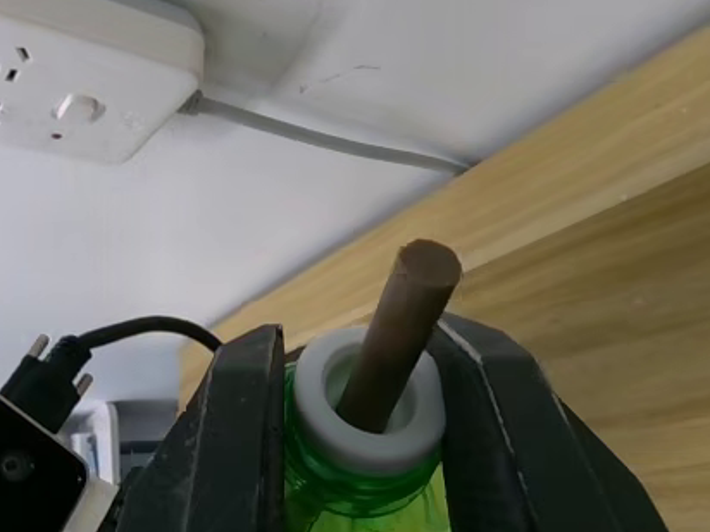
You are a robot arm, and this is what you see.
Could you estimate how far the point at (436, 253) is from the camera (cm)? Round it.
7 centimeters or so.

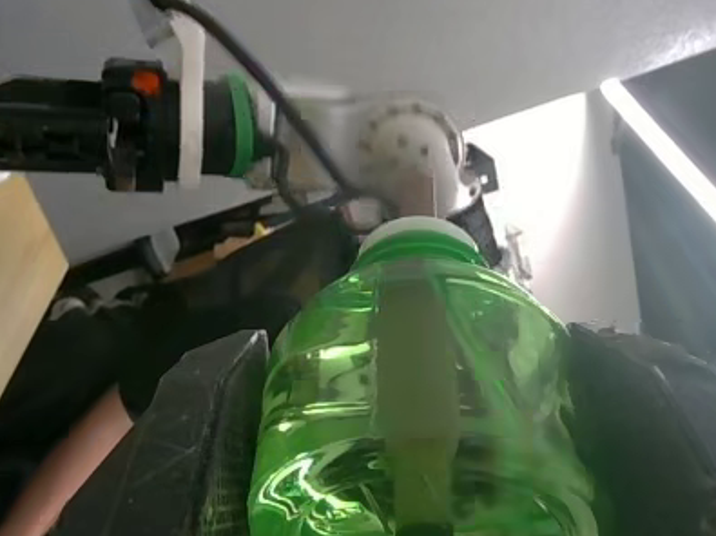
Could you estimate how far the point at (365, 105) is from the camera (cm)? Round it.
38 centimeters or so.

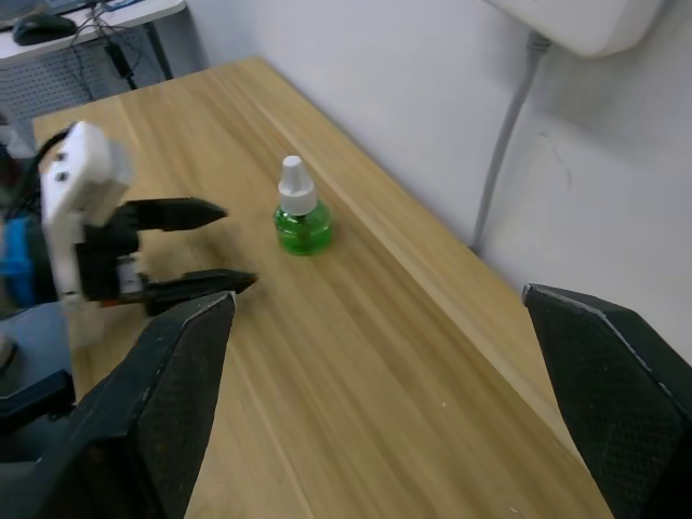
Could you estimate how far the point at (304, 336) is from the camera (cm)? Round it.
28 centimeters or so.

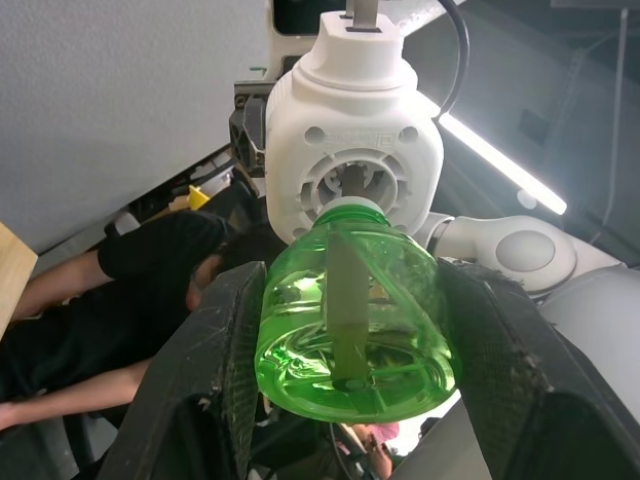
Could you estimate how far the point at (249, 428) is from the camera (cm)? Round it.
8 centimeters or so.

